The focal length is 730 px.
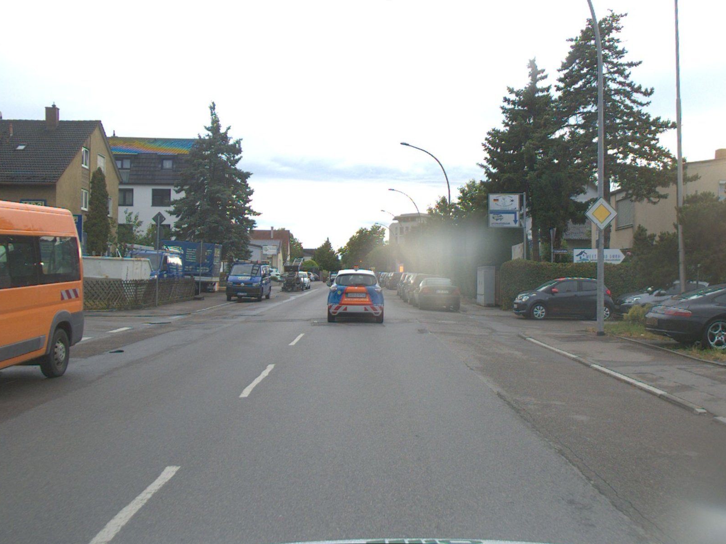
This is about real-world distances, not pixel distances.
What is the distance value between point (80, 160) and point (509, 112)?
1068 inches

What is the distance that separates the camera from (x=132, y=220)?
200 ft

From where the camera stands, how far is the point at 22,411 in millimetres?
8547

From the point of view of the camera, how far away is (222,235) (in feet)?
165

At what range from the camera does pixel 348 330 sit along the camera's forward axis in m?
19.0

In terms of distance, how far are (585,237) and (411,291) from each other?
29619 mm

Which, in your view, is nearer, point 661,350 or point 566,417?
point 566,417

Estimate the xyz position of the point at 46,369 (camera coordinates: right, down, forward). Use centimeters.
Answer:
(-468, 137, 1100)

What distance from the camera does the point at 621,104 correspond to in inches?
1232

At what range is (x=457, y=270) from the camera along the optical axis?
1767 inches

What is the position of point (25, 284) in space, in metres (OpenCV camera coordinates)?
(-4.51, 0.16, 9.93)

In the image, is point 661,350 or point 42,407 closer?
point 42,407

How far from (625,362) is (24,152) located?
43511mm

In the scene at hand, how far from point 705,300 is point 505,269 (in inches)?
614

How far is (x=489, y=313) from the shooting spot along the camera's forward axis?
2885 cm

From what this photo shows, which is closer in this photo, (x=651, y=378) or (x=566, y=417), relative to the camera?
(x=566, y=417)

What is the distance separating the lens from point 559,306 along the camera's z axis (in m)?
25.8

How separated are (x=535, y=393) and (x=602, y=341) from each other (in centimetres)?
743

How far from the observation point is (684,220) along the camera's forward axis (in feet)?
57.1

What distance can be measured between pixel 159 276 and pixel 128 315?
5.04 meters

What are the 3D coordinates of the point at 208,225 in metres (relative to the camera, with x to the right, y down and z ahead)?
(-10.48, -3.00, 50.00)

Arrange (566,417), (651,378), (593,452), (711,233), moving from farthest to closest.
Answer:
(711,233)
(651,378)
(566,417)
(593,452)

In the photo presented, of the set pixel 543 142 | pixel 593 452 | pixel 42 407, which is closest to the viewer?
pixel 593 452
